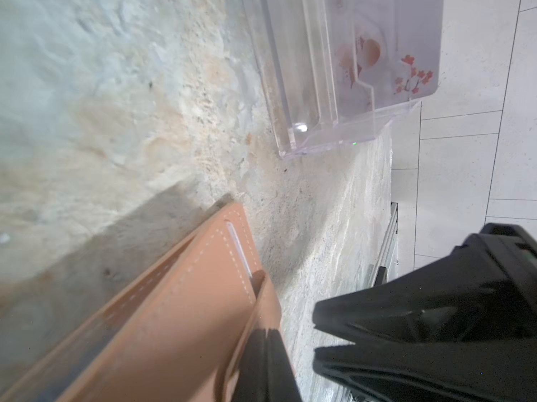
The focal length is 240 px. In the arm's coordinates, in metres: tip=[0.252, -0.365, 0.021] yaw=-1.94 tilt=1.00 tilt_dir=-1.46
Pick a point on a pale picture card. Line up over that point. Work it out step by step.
Pale picture card: at (411, 48)
Spot straight below the gripper: (242, 326)
Offset right in the picture ≈ 0.076 m
Offset up in the picture ≈ 0.122 m
Picture right, in the arm's axes = (cos(yaw), sin(yaw)) = (cos(-1.94), sin(-1.94)) = (-0.361, -0.933)
Picture up, in the arm's axes = (-sin(yaw), cos(yaw)) = (0.933, -0.361)
Move = offset right × picture right + offset up × picture up = 0.076 × (-0.361, -0.933) + 0.122 × (0.933, -0.361) = (0.086, -0.115) m
New position = tip + move = (0.252, -0.365) + (0.086, -0.115) = (0.338, -0.480) m
Distance to move = √(0.086² + (-0.115)²) = 0.144 m
Lined up to begin with (within 0.02 m)? 0.144 ≥ 0.02, so no
